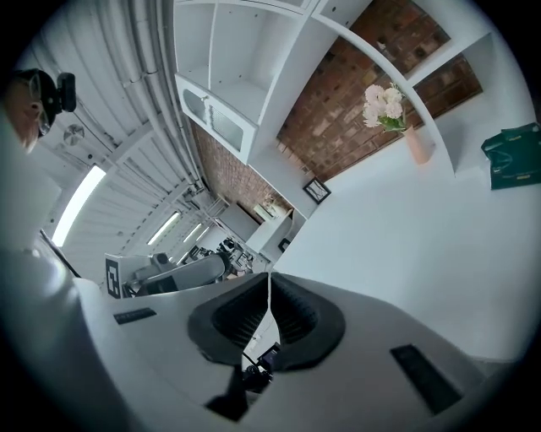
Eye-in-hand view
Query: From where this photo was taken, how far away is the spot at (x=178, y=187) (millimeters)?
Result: 2705 mm
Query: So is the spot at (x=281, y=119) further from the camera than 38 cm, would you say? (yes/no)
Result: yes
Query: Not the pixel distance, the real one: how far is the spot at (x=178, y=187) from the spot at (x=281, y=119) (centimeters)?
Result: 314.8 cm
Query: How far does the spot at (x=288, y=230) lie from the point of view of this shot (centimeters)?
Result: 133.4 cm
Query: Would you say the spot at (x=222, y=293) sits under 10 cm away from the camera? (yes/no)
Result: yes
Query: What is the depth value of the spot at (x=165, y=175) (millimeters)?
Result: 2106 mm
